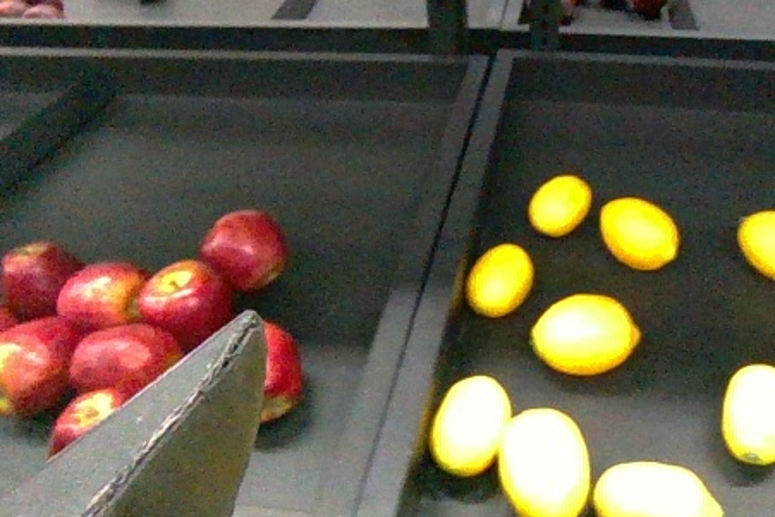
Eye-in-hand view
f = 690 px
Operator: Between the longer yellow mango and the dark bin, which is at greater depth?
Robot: The dark bin is the farther one.
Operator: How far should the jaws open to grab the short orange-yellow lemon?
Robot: 81 millimeters
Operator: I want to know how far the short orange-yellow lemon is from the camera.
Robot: That's 693 millimeters.
